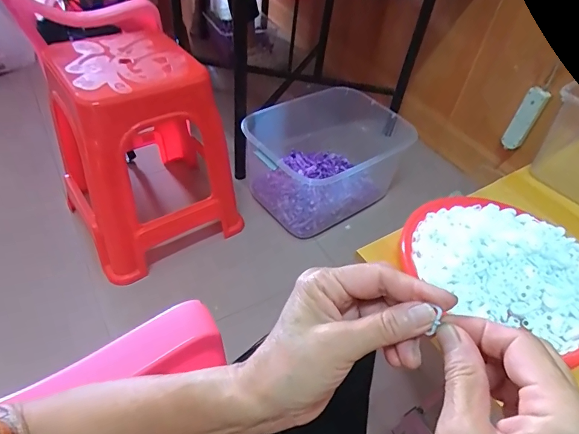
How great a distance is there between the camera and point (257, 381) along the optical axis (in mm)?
228

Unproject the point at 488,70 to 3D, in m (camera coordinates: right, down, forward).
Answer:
(0.576, -0.424, 1.152)

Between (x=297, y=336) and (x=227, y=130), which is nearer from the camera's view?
(x=297, y=336)

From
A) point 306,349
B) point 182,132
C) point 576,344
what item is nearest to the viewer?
point 306,349

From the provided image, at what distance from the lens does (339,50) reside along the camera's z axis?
151.7cm

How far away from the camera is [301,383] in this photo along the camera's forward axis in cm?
21.7

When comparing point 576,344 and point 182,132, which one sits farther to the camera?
point 182,132

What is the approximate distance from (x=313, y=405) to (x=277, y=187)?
1005 millimetres

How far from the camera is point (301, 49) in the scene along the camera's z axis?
1631 mm

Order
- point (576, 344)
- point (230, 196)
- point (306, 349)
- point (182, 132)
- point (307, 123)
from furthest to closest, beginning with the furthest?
point (307, 123), point (182, 132), point (230, 196), point (576, 344), point (306, 349)

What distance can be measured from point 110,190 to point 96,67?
13.83 inches

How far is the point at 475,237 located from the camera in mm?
481

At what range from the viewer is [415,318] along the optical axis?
0.22 meters

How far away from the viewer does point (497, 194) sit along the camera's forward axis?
2.010 feet

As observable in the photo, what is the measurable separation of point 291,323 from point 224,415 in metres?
0.07

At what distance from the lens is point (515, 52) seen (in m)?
1.08

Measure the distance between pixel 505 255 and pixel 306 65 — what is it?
120.9 centimetres

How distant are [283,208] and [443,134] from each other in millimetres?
630

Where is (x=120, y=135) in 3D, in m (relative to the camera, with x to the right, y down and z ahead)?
(-0.352, -0.170, 0.829)

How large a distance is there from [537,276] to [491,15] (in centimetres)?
90.4

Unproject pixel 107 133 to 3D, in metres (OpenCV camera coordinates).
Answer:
(-0.376, -0.172, 0.820)

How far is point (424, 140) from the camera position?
1.40 metres

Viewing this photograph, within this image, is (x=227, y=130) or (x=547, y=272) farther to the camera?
(x=227, y=130)
